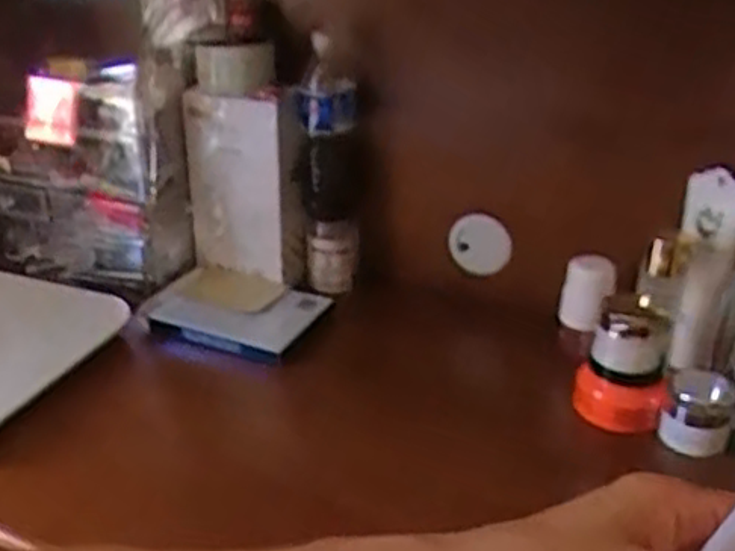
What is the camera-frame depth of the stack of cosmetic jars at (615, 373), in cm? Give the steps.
Opposite edges: (621, 294), (621, 433)
Real size parallel to the image plane ≈ 14.1 cm
Size in the image = 433 - 294 = 139 px
Focal length ≈ 890 px
Distance from the camera = focal length · real size / size in the image = 890 · 14.1 / 139 = 90.3 cm
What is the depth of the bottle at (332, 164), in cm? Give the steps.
Opposite edges: (325, 32), (334, 296)
Real size parallel to the image plane ≈ 31.7 cm
Size in the image = √((334 - 325)² + (296 - 32)²) = 264 px
Distance from the camera = focal length · real size / size in the image = 890 · 31.7 / 264 = 106.9 cm
